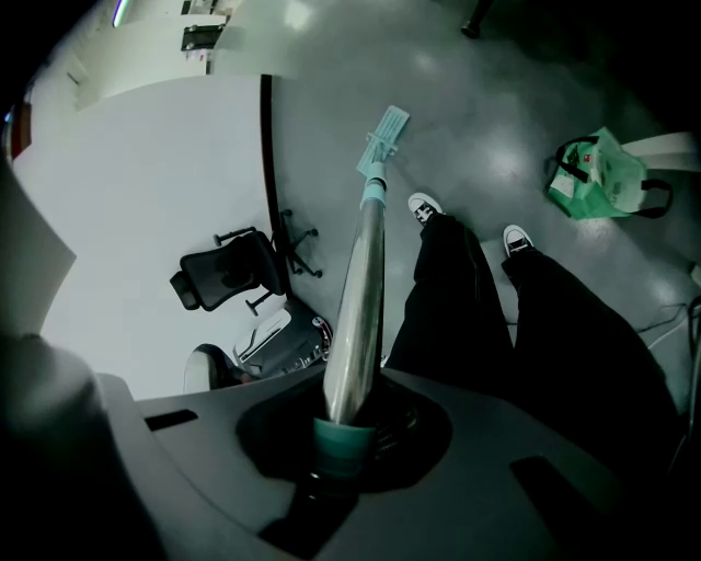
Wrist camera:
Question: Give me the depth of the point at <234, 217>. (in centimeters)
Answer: 126.2 centimeters

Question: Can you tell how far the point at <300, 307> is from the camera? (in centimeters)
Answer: 211.1 centimeters

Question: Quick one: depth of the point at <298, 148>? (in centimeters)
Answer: 101.1 centimeters

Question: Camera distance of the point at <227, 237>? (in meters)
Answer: 1.032 meters

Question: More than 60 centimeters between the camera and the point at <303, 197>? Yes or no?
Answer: Yes

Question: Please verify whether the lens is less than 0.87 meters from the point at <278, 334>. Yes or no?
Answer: No

